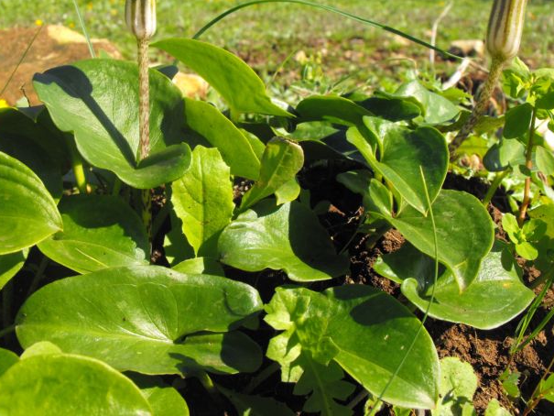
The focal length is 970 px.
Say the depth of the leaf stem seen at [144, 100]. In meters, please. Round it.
0.39 meters or so.
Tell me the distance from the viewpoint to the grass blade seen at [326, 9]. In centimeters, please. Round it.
I'd say 40 centimeters.
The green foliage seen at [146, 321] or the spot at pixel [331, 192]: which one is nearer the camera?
The green foliage seen at [146, 321], by the look of it.
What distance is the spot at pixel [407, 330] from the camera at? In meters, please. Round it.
Looks like 0.34 meters.
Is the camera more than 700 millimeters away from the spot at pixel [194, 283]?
No.
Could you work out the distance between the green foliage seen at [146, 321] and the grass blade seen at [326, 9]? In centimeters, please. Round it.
About 15 centimeters, straight-line.
